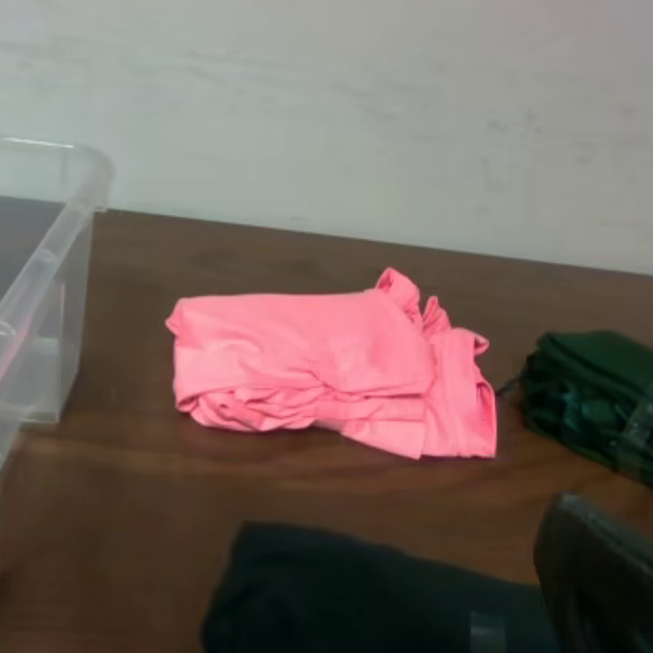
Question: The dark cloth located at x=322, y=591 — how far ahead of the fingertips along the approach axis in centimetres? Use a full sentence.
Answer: The along-axis distance from the fingertips to the dark cloth located at x=322, y=591 works out to 11 cm.

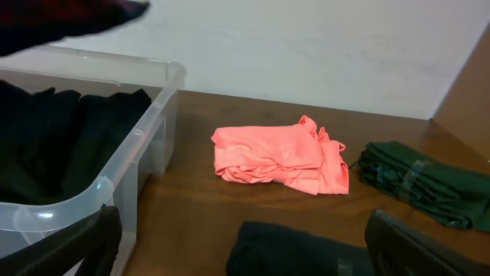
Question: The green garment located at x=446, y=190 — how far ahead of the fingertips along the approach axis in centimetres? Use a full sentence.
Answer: The along-axis distance from the fingertips to the green garment located at x=446, y=190 works out to 20 cm.

